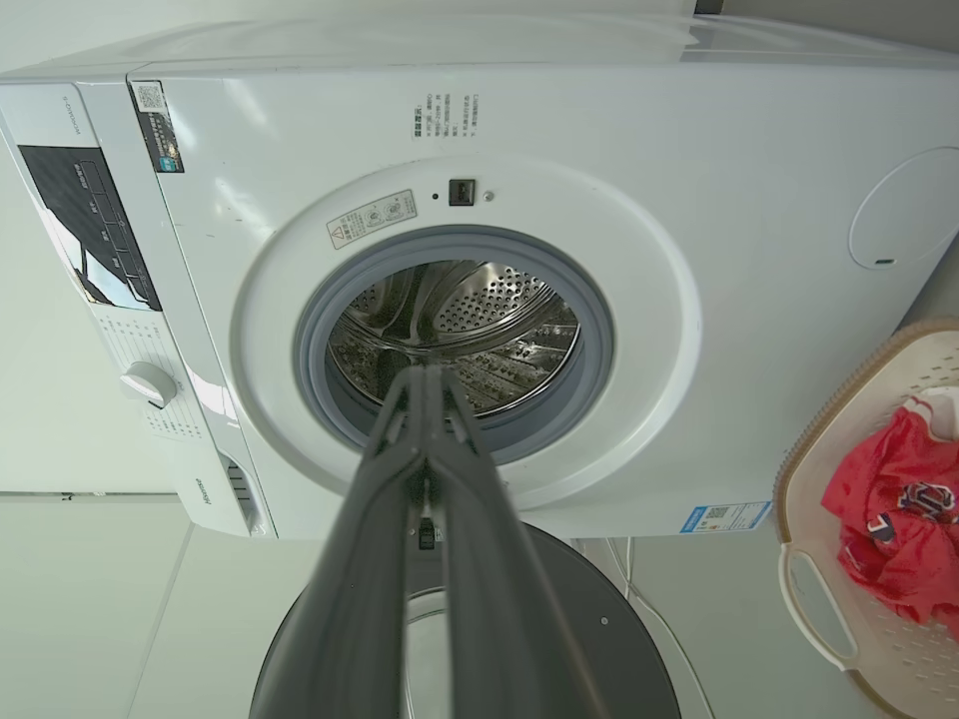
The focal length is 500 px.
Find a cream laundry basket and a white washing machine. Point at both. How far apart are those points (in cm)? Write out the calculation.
Cream laundry basket: at (930, 677), depth ≈ 39.0 cm
White washing machine: at (619, 211), depth ≈ 42.6 cm
Offset across the image ≈ 47.1 cm
Depth offset = 42.6 - 39.0 = 3.6 cm
Straight-line distance = √(offset across the image² + depth offset²) = √(47.1² + 3.6²) = 47.2 cm
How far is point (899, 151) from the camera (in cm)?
38.0
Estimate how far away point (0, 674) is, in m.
1.152
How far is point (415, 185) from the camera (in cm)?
41.3
